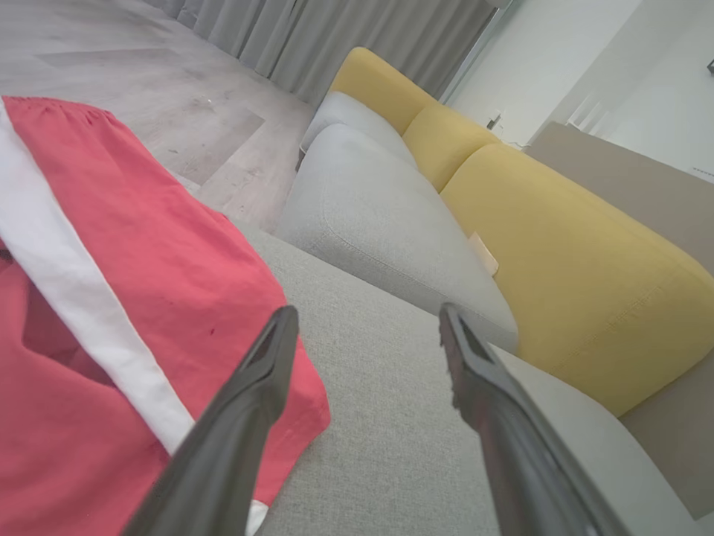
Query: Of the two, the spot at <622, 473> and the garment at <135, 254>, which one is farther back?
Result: The spot at <622, 473>.
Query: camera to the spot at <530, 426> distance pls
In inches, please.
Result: 2.5 in.
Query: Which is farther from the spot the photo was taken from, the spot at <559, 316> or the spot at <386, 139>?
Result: The spot at <386, 139>.
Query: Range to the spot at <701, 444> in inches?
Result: 28.1 in.
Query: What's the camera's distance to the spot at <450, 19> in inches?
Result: 128.9 in.
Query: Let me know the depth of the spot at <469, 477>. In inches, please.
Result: 11.5 in.
